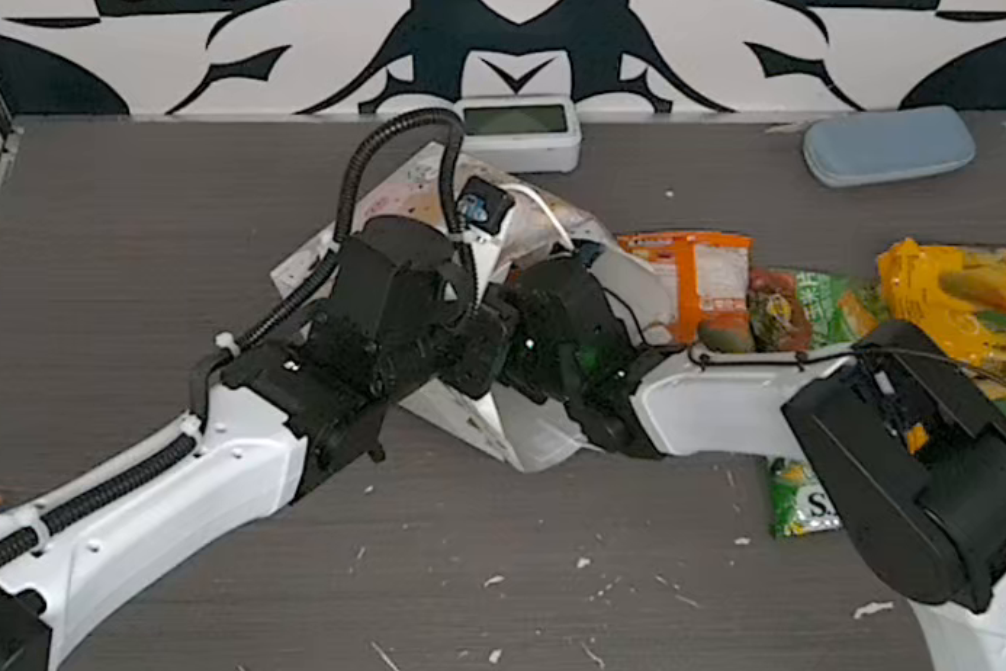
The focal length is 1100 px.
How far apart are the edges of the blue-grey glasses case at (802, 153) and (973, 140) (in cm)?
18.6
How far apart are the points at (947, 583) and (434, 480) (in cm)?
49.6
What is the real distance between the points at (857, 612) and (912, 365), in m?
0.375
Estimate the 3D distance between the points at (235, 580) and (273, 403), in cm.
37.4
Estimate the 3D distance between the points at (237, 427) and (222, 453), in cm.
2.8
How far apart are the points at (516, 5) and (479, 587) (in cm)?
59.7
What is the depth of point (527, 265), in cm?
84.5
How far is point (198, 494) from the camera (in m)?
0.535
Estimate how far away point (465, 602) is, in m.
0.896
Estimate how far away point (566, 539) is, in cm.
92.5
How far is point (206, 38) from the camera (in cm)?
119.7
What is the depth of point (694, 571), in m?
0.905
